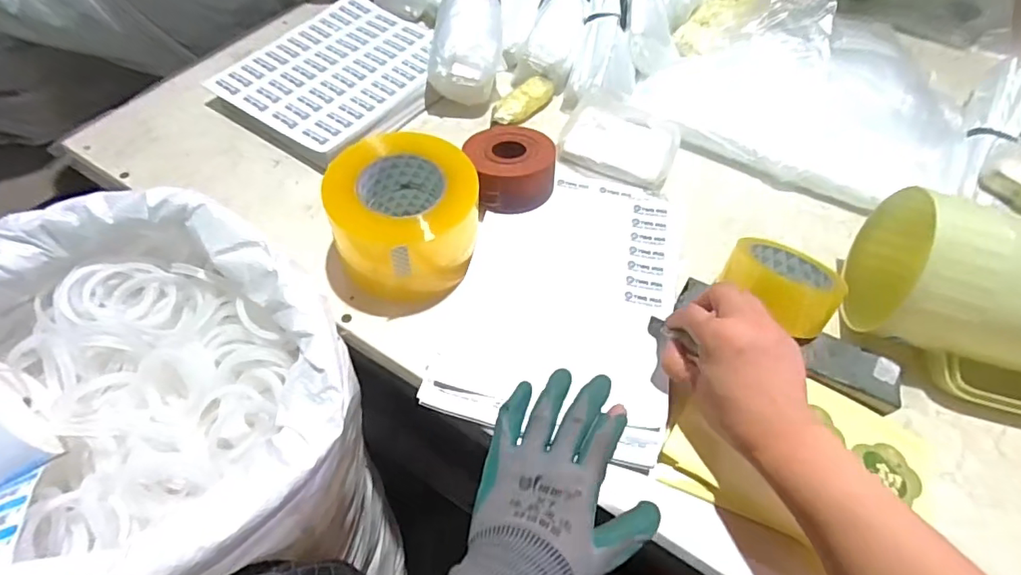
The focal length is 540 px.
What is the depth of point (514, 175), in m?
0.558
